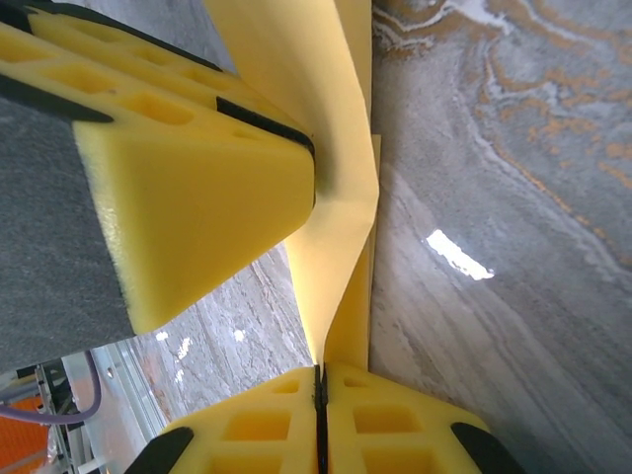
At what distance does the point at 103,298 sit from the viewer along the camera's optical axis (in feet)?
0.194

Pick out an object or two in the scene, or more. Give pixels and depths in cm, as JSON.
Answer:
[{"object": "creased sheet", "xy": [335, 247], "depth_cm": 8.3}]

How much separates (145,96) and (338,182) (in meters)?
0.038

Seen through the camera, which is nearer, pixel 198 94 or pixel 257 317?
pixel 198 94

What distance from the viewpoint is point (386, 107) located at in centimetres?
7.0

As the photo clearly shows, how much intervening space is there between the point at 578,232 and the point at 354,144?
0.132 ft

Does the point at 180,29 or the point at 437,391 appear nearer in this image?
the point at 437,391

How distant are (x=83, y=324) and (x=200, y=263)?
0.069 feet

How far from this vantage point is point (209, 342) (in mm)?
158

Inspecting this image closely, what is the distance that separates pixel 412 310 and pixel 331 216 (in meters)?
0.025

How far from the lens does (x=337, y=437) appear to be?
0.060 meters

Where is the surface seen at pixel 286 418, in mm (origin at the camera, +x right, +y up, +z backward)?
(-5, -33, -69)

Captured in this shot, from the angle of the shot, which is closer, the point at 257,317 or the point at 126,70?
the point at 126,70

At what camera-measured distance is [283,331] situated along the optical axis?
11.2 centimetres

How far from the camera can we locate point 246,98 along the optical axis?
0.277 feet

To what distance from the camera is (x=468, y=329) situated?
2.59 inches

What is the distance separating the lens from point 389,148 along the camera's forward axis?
0.233 ft

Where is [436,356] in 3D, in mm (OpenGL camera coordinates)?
(22, -22, -72)
